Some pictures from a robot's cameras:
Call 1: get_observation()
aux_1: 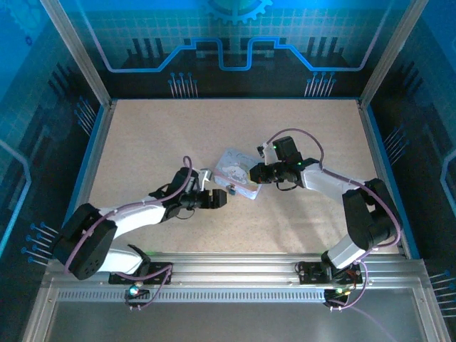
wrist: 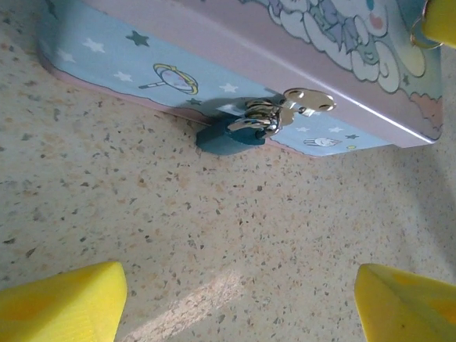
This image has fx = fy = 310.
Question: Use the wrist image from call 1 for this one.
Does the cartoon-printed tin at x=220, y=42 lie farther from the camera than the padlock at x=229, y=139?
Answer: no

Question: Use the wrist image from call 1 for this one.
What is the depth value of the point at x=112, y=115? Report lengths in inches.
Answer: about 5.2 inches

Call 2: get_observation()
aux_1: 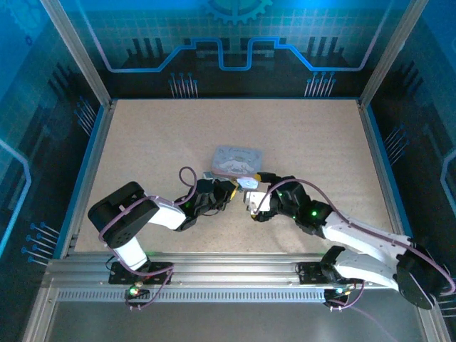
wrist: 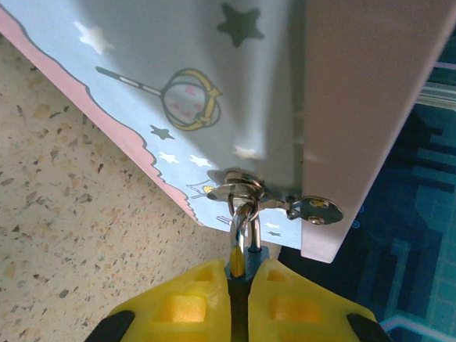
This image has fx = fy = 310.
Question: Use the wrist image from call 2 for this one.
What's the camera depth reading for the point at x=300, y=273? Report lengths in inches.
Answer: about 25.9 inches

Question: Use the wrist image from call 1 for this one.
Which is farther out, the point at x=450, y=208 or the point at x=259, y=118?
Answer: the point at x=450, y=208

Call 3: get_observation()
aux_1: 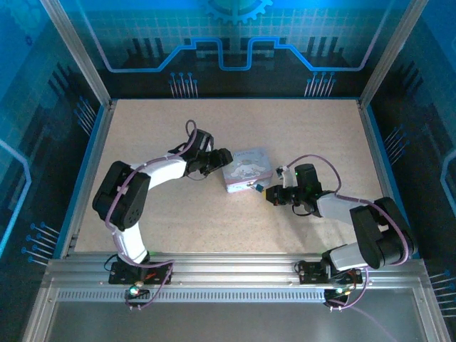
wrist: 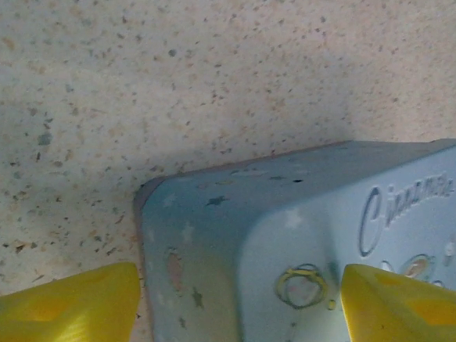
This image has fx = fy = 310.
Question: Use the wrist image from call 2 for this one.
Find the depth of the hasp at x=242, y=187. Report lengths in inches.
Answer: about 3.6 inches

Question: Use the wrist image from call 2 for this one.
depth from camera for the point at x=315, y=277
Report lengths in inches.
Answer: about 25.5 inches

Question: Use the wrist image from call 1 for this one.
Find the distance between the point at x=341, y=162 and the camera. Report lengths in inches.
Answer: about 8.6 inches

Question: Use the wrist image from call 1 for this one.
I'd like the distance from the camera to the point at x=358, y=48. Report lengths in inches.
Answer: about 4.3 inches

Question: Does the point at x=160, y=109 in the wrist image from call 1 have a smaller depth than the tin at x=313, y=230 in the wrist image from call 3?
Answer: no

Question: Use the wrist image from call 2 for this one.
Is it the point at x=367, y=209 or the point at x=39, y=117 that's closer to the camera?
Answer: the point at x=39, y=117

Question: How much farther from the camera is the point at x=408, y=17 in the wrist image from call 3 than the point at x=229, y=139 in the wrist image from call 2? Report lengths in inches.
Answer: 7.0 inches

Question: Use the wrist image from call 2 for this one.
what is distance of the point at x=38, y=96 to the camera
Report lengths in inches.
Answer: about 3.3 inches

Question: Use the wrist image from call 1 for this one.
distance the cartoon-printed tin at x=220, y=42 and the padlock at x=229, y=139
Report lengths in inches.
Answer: about 2.3 inches

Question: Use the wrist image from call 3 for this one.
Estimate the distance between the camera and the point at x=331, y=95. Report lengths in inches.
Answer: about 7.9 inches

